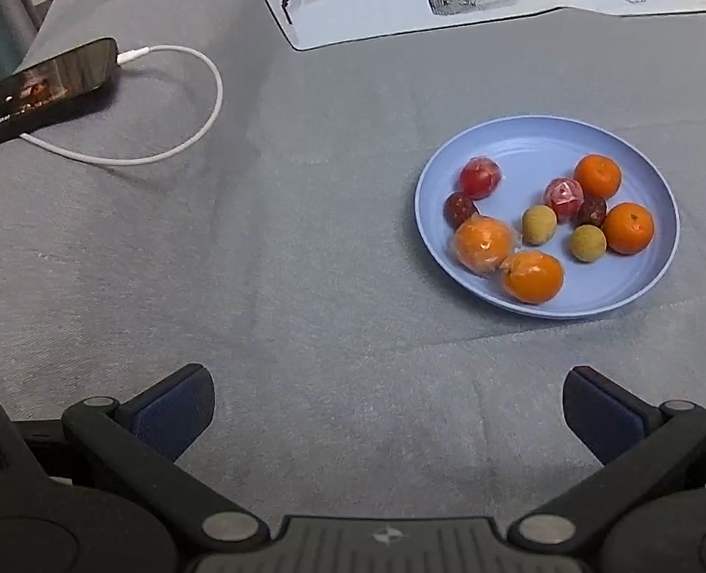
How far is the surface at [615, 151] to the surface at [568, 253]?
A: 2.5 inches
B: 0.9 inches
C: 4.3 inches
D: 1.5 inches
C: 4.3 inches

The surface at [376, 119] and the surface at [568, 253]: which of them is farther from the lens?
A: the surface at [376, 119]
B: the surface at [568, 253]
A: the surface at [376, 119]

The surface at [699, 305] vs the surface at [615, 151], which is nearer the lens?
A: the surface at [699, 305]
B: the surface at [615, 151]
A: the surface at [699, 305]

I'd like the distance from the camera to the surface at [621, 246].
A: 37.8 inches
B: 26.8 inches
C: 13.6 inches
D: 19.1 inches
C: 13.6 inches

